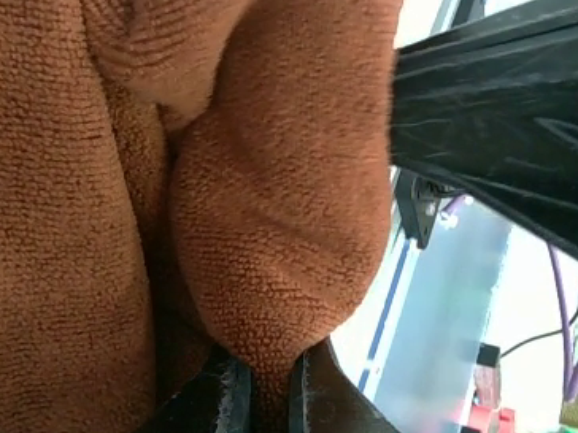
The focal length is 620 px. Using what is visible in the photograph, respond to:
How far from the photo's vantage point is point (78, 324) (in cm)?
11.2

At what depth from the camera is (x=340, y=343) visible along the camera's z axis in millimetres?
306

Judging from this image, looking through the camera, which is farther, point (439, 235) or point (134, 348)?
point (439, 235)

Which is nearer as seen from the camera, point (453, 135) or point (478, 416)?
point (453, 135)

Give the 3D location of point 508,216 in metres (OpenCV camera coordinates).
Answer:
(0.043, 0.000, 0.119)

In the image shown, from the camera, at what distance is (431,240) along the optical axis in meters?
0.448

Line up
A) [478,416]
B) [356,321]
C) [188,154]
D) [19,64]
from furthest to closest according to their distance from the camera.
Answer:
[478,416] > [356,321] > [188,154] > [19,64]

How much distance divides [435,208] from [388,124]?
12.18 inches

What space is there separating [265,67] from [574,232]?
2.62 inches

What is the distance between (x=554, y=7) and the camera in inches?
3.83

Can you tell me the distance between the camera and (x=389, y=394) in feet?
1.343

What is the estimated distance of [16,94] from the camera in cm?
9.5

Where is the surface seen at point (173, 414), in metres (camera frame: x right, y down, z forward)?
(-0.016, 0.028, 0.089)

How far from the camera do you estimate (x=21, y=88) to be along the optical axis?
0.095m

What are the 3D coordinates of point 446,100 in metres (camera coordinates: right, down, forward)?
(0.026, -0.019, 0.100)

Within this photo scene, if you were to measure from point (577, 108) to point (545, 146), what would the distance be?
0.036 feet

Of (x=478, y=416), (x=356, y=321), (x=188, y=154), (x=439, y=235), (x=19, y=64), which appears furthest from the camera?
(x=478, y=416)

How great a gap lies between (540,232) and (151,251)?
7.7cm

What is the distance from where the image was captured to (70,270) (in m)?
0.108

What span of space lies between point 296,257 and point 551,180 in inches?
1.94

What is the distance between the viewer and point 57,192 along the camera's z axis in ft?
0.336
